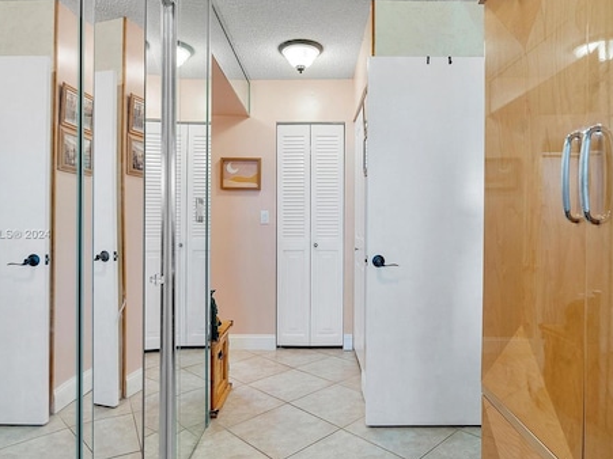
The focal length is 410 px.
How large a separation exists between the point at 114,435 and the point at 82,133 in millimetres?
905

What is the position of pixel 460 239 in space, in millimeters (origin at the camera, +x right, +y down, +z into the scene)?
(881, 59, 2348)

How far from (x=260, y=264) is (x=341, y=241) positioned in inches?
31.4

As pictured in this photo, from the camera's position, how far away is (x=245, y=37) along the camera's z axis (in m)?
3.02

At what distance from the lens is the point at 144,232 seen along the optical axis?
1.55 meters

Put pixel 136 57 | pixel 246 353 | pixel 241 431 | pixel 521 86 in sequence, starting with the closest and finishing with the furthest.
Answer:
pixel 521 86
pixel 136 57
pixel 241 431
pixel 246 353

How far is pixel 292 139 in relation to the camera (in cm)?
388

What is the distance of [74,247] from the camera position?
39.5 inches

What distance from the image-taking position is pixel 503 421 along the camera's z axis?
3.18 feet

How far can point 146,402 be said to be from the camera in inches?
59.9

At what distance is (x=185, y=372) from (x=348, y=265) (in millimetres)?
2145

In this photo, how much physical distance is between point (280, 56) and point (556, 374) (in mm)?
3150

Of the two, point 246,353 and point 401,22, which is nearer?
point 401,22

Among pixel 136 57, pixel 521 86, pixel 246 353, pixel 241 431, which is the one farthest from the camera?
pixel 246 353

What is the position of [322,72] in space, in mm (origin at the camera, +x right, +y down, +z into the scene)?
(147, -1396, 3684)

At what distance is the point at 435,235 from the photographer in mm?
2352

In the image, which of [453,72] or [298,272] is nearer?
[453,72]

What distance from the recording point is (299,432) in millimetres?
2280

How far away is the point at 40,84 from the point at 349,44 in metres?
2.64

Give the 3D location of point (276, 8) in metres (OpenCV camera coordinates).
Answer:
(-0.18, -1.38, 2.59)

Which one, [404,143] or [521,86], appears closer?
[521,86]

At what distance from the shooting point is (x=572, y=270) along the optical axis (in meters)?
0.73

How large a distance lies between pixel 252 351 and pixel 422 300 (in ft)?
6.54
